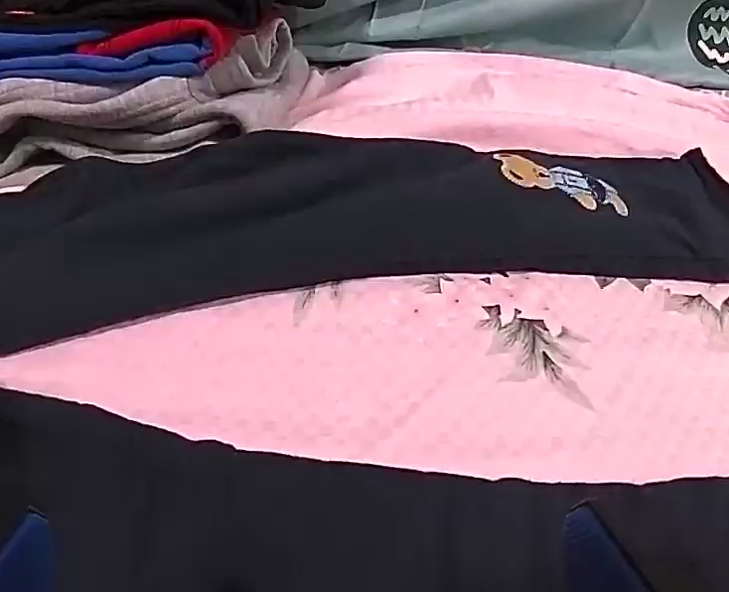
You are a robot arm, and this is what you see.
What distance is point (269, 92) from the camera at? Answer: about 386 mm
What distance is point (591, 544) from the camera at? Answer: about 102 mm
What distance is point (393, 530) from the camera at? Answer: about 184 mm
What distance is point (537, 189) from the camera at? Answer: about 324 mm
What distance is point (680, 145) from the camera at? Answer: about 410 mm
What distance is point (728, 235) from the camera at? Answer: about 312 mm
